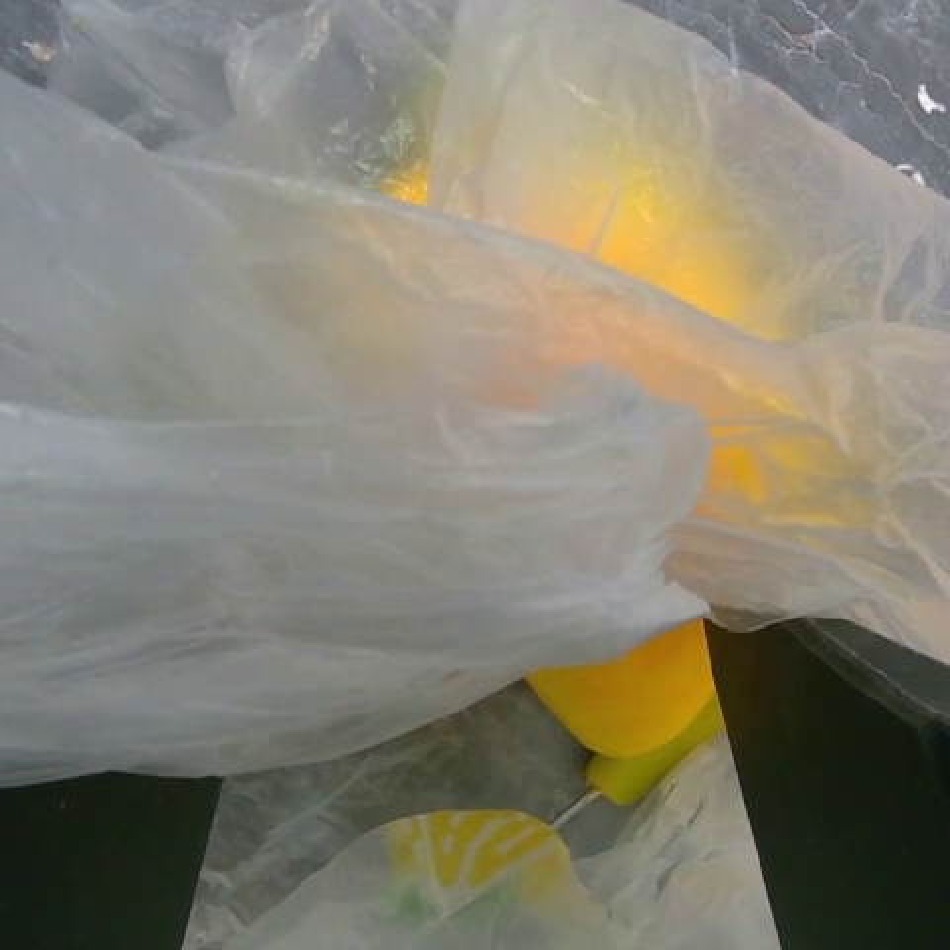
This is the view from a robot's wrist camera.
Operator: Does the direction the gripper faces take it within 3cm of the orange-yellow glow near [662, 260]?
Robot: No
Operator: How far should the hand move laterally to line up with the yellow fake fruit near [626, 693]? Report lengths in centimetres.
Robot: Right: 2.8cm
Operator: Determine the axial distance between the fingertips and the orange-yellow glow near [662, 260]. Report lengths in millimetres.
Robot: 67mm
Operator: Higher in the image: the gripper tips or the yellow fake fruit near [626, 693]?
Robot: The gripper tips
